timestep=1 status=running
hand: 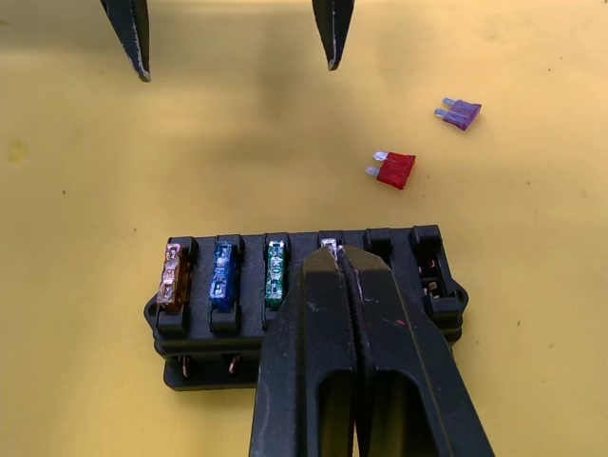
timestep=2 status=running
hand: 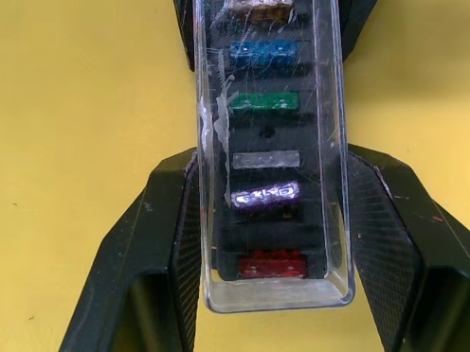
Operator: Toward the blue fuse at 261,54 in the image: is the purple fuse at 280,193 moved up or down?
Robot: up
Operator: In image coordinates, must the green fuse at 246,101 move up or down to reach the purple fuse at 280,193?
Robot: down
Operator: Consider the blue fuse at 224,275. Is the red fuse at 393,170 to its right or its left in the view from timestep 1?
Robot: right
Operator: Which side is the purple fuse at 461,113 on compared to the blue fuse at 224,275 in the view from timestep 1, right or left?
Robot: right
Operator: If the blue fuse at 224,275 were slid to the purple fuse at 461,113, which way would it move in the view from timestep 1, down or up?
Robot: up
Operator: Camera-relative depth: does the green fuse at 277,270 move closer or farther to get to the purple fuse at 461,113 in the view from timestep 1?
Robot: farther
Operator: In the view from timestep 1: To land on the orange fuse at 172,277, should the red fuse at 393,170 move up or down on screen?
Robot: down
